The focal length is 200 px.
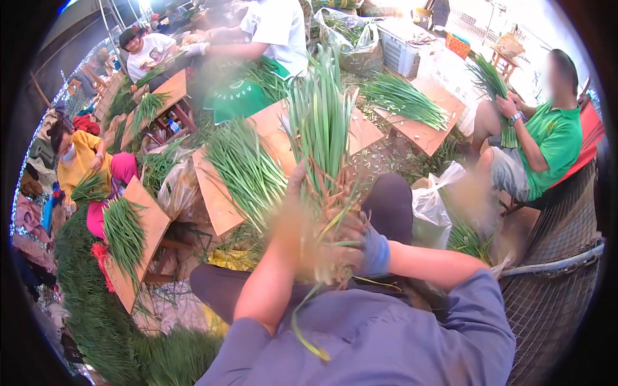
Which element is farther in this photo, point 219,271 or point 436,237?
point 436,237

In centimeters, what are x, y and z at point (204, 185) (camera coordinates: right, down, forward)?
(-39.1, -0.8, 66.5)

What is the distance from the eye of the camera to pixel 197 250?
97.9 cm

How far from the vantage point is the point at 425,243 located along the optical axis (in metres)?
0.582

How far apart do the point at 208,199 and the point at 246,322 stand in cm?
48.1

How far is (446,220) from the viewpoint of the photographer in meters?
0.495

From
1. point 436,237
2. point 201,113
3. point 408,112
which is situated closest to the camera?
point 436,237

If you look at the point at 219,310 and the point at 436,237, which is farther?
the point at 436,237

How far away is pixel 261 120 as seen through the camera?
0.746 m

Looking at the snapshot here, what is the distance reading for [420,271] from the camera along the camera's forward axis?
308 millimetres

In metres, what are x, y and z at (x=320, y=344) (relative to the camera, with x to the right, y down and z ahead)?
(0.016, 0.219, 0.211)

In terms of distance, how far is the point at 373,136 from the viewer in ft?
2.179

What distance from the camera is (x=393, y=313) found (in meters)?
0.263

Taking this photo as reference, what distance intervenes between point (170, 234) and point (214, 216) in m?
0.686

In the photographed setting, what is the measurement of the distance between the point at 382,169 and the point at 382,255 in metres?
0.830

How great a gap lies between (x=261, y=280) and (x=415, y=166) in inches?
40.21

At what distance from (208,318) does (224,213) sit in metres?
0.731

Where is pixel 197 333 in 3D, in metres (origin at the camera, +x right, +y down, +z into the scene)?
(-0.641, 0.836, 0.758)

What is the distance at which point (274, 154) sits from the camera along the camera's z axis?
0.659 m

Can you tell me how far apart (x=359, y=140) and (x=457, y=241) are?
0.559m

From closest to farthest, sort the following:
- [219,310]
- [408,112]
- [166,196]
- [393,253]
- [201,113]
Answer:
[393,253] → [219,310] → [166,196] → [408,112] → [201,113]

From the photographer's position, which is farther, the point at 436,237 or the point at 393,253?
the point at 436,237

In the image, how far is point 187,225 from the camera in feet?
3.292
